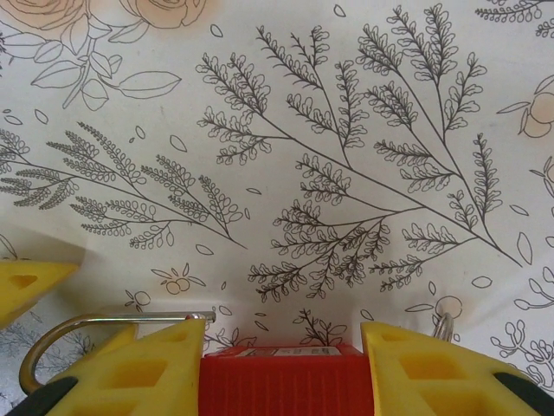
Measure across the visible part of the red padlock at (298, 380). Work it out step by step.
Actual size ≈ 4.2 cm
Edge pixels: (200, 380), (370, 380)
Size in pixels = 370 − 200 = 170 px
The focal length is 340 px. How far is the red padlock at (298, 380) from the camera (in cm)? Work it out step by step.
Depth = focal length × actual size ÷ size in pixels = 340 × 4.2 ÷ 170 = 8.4 cm
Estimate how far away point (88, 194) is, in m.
0.117
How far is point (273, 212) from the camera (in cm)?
11.3
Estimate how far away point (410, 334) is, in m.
0.080
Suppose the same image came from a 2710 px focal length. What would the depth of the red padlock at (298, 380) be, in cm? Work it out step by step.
Depth = focal length × actual size ÷ size in pixels = 2710 × 4.2 ÷ 170 = 67.0 cm
